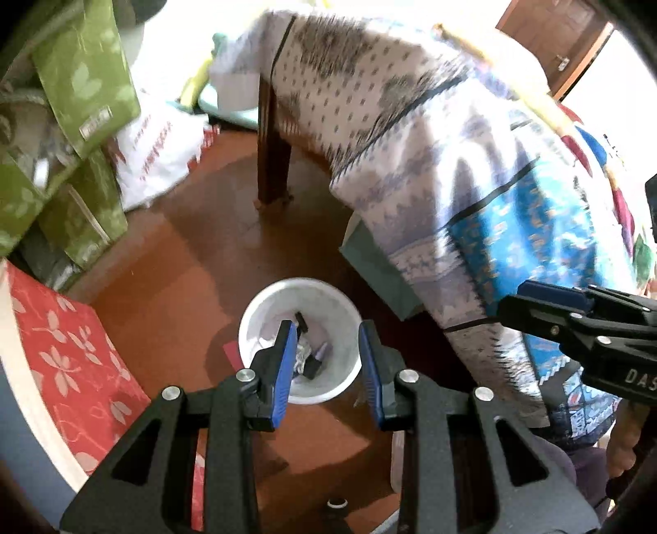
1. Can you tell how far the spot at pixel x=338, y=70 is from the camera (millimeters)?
220
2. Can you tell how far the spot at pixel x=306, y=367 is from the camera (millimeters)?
478
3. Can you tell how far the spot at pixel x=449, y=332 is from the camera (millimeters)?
274
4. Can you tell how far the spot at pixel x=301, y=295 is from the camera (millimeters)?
416
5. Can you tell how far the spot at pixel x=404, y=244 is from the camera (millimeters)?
258
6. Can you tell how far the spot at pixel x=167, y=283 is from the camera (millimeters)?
498
